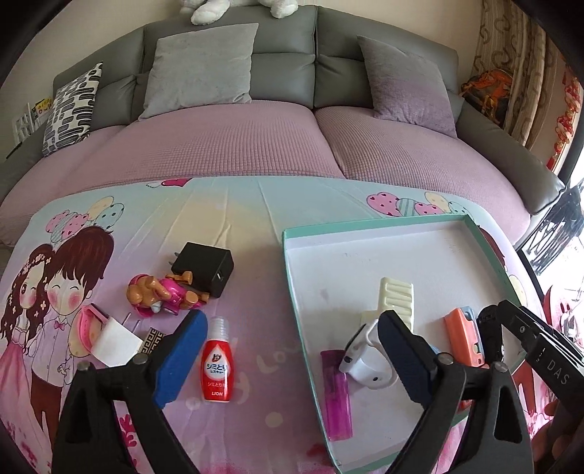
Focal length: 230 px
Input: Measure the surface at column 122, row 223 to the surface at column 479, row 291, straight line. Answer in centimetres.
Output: roughly 49.9 cm
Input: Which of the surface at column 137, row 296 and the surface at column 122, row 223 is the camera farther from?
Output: The surface at column 122, row 223 is deeper.
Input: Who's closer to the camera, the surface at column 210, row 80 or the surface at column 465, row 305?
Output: That would be the surface at column 465, row 305.
